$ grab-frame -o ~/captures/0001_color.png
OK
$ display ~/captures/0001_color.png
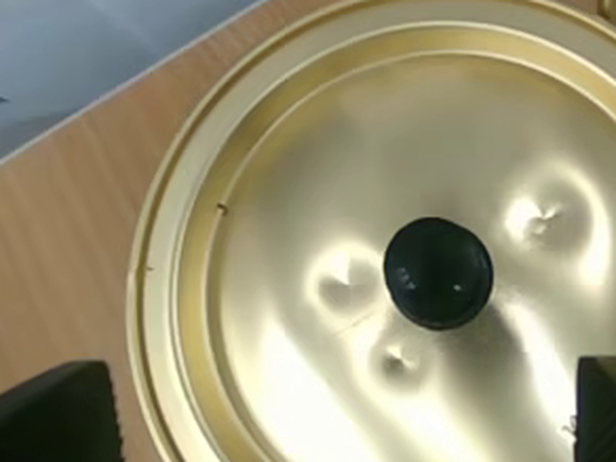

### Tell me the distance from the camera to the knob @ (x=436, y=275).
19.1 cm

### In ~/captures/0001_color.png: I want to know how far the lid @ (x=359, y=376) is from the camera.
22.4 cm

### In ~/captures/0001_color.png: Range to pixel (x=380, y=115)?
23.7 cm

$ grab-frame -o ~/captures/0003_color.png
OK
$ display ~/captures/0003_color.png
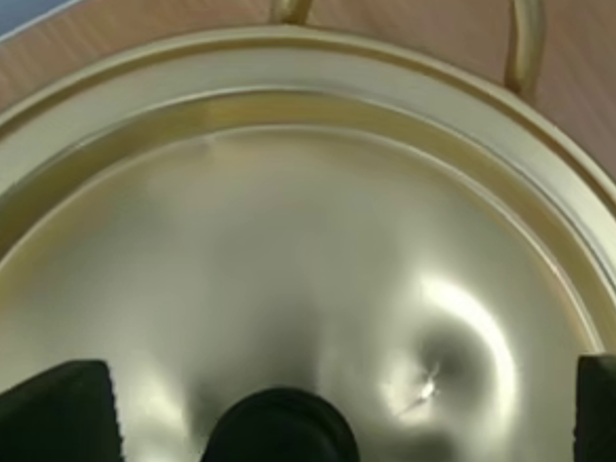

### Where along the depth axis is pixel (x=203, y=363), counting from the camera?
16.4 cm

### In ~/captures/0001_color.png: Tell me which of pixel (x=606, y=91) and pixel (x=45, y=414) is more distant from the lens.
pixel (x=606, y=91)

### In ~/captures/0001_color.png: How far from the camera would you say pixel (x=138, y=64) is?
40.8 cm

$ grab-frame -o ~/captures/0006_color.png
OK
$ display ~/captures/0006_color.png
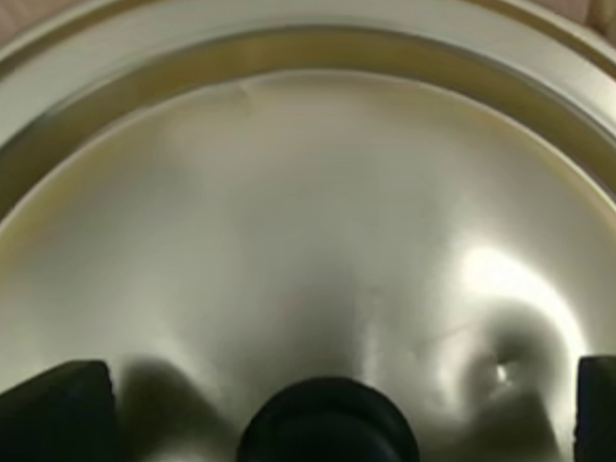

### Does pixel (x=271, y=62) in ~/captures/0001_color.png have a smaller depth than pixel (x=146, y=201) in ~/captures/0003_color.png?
no

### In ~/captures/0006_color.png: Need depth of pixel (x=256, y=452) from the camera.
12.1 cm

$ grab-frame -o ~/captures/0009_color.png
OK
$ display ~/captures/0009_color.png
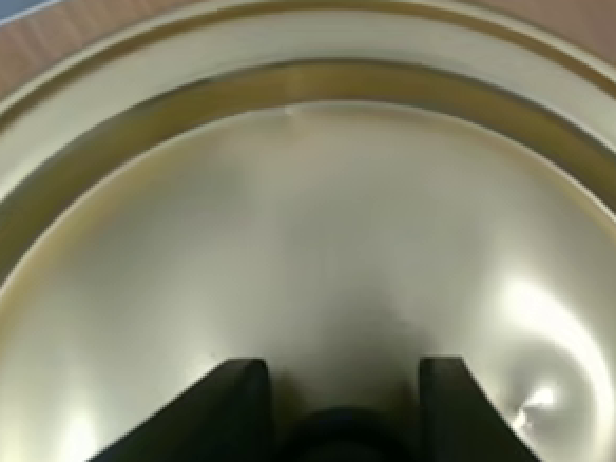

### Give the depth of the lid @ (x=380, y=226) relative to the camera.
14.6 cm

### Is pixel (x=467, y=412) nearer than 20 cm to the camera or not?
yes

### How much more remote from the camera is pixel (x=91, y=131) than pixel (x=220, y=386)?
2.4 cm

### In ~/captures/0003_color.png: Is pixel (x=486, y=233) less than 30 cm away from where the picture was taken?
yes

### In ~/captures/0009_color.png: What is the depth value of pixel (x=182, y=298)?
14.9 cm

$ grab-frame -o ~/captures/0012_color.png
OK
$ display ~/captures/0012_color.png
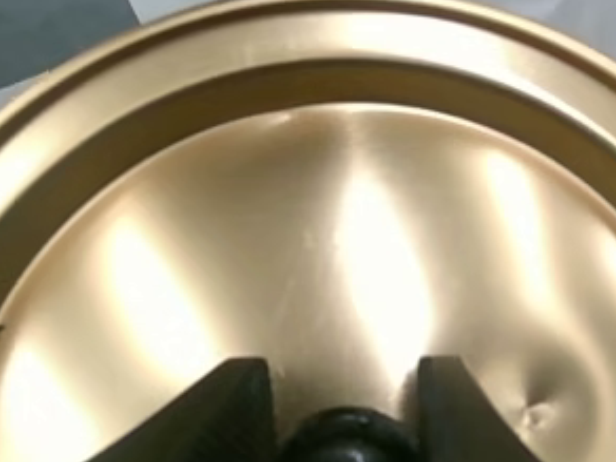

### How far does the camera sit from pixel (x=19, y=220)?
15.1 cm

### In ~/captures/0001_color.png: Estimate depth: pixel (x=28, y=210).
33.5 cm

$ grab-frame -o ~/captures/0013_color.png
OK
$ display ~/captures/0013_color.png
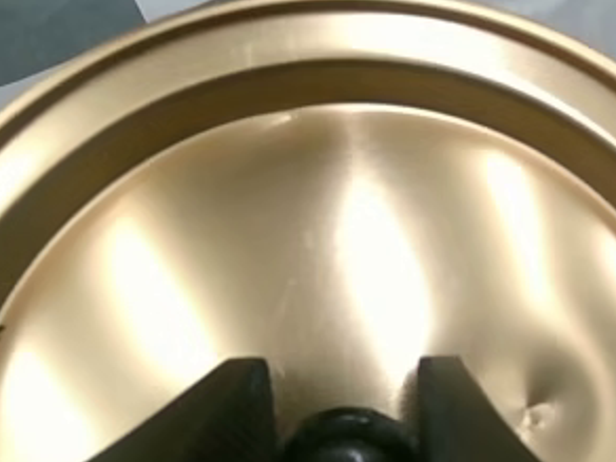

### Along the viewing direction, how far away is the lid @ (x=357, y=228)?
14.9 cm

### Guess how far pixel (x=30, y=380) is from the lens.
15.4 cm

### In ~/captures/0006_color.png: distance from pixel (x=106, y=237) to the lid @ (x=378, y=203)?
4.6 cm

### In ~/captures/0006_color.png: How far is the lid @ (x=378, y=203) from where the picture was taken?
14.1 cm

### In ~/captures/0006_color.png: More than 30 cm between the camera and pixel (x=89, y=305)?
no

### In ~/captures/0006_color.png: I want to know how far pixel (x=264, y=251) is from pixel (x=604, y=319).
5.9 cm

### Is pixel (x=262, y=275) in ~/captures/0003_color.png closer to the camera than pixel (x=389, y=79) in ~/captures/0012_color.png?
no

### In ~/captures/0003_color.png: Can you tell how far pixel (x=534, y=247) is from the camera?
16.3 cm

